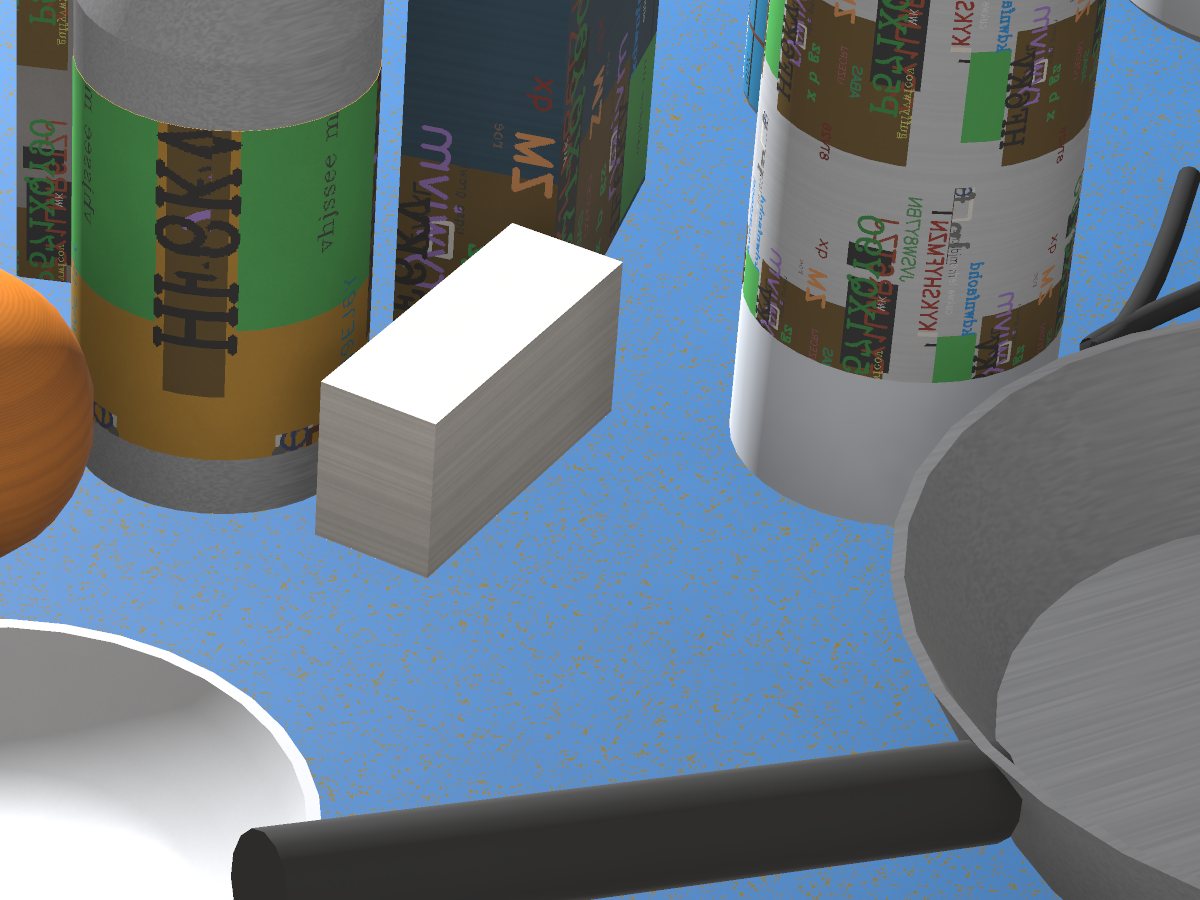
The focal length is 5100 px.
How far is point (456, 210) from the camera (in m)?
1.218
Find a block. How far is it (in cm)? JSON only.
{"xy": [466, 399], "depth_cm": 114.7}
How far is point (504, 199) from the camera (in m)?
1.213
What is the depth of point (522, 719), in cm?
111.8
